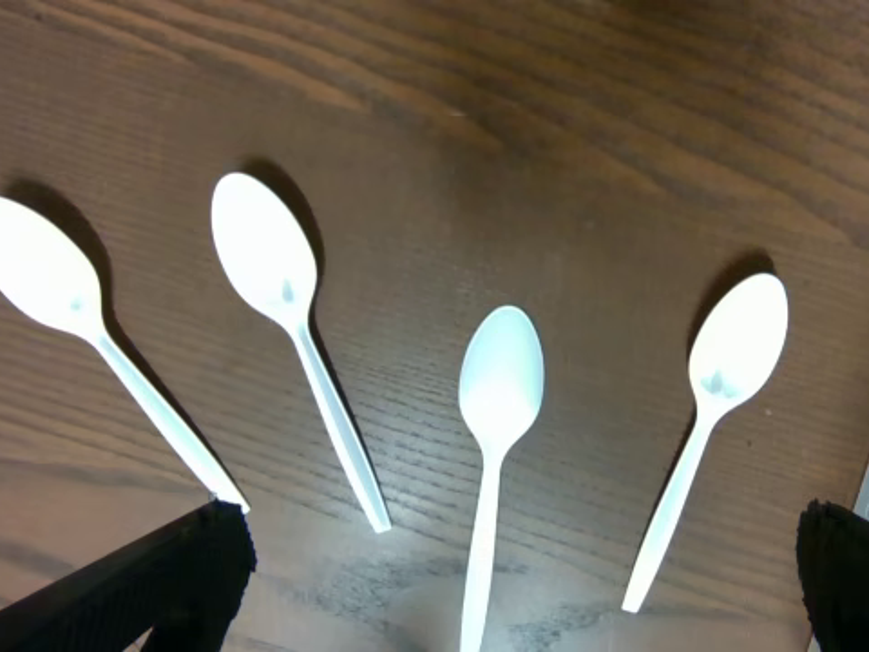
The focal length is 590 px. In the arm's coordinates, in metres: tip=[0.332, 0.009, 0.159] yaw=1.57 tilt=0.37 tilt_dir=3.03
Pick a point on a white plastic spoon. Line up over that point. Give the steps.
White plastic spoon: pixel (502, 370)
Going straight down, the gripper lands at: (497, 371)
Gap right in the image ≈ 0.003 m
Gap up in the image ≈ 0.001 m
Image right, in the arm's axes = (cos(yaw), sin(yaw)) = (cos(1.57), sin(1.57)) = (0.001, 1.000)
Image up, in the arm's axes = (-sin(yaw), cos(yaw)) = (-1.000, 0.001)
Move = gap right * image right + gap up * image up = 0.003 * (0.001, 1.000) + 0.001 * (-1.000, 0.001) = (-0.001, 0.003) m
Target = tip + move = (0.332, 0.009) + (-0.001, 0.003) = (0.331, 0.012) m
Length of the move = sqrt((-0.001)^2 + 0.003^2) = 0.003 m
Lined up before moving (within 0.02 m)? 0.003 < 0.02, so yes
